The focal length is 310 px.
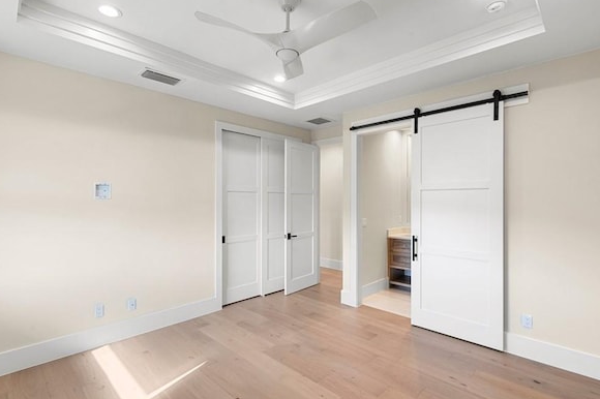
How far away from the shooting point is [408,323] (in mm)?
3528

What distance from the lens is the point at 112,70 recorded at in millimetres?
2917

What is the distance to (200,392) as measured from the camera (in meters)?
2.25

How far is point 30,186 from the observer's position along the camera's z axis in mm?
2655

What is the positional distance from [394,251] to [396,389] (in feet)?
9.15

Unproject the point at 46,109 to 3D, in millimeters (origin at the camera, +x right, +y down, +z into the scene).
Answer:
(-2258, -803, 2756)

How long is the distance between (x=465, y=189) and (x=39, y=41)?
12.8 ft

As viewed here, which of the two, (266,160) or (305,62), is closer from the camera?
(305,62)

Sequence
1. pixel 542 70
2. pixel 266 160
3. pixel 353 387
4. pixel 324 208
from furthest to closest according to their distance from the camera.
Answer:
1. pixel 324 208
2. pixel 266 160
3. pixel 542 70
4. pixel 353 387

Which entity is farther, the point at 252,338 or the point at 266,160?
the point at 266,160

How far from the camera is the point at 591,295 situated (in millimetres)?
2454

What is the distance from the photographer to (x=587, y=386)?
2.29 m

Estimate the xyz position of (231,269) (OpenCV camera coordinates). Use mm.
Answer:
(-952, 972, 4223)

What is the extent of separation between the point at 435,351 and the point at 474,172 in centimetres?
178

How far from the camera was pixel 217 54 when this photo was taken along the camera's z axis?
2.96 metres

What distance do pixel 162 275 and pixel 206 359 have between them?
1.20 metres

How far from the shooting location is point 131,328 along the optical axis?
126 inches

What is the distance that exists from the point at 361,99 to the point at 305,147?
1429 mm

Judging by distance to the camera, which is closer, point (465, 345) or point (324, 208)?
point (465, 345)

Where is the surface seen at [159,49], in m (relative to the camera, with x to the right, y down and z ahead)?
(-1.27, -1.36, 2.81)

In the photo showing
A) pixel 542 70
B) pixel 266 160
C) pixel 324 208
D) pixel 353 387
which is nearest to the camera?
pixel 353 387

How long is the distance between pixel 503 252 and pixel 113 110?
4.07 meters

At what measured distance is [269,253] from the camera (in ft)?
15.2
